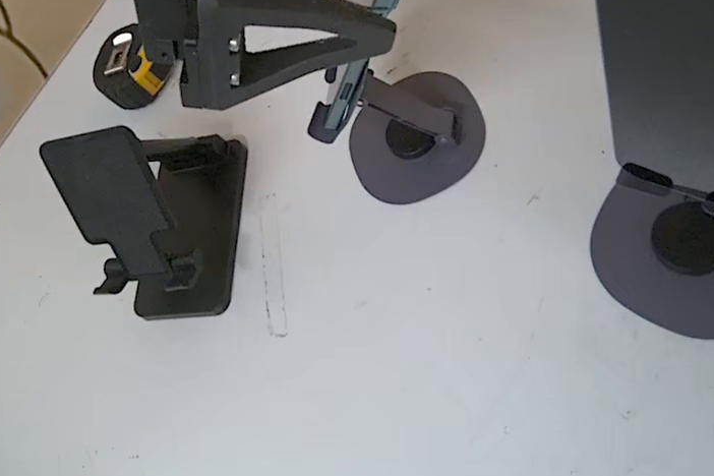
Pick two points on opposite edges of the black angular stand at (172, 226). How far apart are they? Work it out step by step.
Actual size: about 10.4 cm
Edges: (72, 217), (238, 232)
Size in pixels = sqrt((238 - 72)^2 + (232 - 217)^2) = 167 px
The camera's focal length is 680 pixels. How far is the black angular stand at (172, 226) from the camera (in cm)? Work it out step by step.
Depth = focal length * actual size / size in pixels = 680 * 10.4 / 167 = 42.3 cm
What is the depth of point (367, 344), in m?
0.375
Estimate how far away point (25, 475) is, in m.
0.440
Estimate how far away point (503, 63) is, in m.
0.418
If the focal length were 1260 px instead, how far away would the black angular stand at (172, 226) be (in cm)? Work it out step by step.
Depth = focal length * actual size / size in pixels = 1260 * 10.4 / 167 = 78.5 cm
